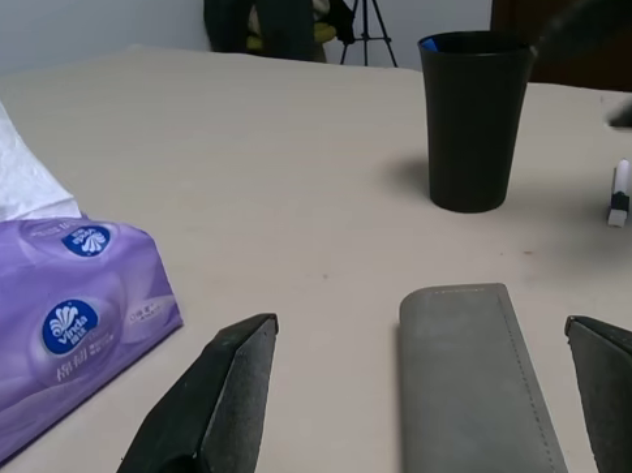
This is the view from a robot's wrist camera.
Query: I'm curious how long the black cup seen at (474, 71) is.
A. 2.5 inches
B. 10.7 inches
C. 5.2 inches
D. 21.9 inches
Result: C
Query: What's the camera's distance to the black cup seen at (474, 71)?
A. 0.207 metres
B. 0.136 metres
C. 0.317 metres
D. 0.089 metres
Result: C
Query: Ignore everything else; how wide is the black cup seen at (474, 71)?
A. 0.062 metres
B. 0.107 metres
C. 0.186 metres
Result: A
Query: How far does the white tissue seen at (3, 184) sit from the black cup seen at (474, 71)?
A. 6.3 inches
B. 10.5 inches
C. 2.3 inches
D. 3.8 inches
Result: B
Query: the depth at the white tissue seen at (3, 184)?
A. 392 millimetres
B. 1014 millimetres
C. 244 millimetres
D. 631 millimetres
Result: C
